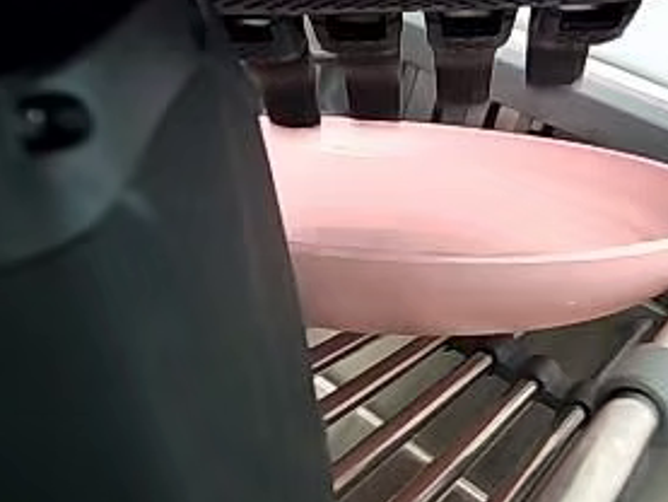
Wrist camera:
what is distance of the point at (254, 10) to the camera About 7.8 cm.
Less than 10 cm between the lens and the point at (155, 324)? Yes.
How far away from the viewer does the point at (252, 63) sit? About 12.1 cm.
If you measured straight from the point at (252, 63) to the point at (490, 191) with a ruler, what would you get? About 17.6 cm.
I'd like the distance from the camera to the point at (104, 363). About 5.5 cm.
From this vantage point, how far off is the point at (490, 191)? About 28.0 cm.
